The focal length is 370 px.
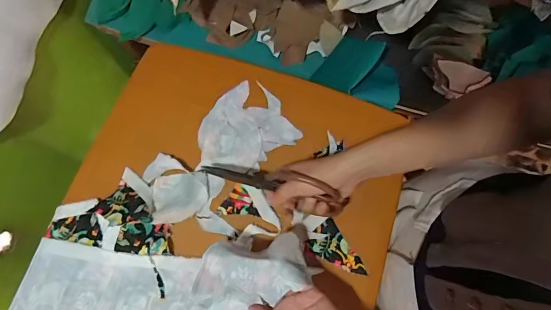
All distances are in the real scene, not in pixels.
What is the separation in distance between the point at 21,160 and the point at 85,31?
0.326 meters

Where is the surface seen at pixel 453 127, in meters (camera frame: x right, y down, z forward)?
(0.192, -0.029, 0.395)

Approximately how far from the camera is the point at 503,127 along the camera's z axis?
379 mm

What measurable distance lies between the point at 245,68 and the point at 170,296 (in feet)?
1.219

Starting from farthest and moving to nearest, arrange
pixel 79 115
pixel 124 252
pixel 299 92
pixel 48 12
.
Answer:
pixel 79 115, pixel 48 12, pixel 299 92, pixel 124 252

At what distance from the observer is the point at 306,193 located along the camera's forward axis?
440 mm

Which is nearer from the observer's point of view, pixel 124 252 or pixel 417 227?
pixel 417 227

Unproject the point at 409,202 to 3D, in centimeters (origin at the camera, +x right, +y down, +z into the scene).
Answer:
(19.8, 7.0, 54.2)

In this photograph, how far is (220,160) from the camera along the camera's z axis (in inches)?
22.51

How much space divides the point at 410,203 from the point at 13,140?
2.611 feet

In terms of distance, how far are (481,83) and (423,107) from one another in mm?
103

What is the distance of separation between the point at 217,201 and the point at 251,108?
158 mm

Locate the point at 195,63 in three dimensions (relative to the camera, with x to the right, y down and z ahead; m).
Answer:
(-0.142, -0.162, 0.649)

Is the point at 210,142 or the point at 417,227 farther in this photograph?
the point at 210,142

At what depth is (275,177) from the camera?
1.468 feet

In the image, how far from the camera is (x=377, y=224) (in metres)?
0.668

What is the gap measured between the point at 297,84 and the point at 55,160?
0.648 metres

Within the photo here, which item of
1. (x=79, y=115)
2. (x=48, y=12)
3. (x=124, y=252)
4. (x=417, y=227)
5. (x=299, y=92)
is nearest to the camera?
(x=417, y=227)

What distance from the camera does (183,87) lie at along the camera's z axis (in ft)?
2.199

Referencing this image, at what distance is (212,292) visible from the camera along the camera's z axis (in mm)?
424

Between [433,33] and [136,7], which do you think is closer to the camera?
[433,33]

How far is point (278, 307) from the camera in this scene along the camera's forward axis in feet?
1.400

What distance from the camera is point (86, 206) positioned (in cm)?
57.1
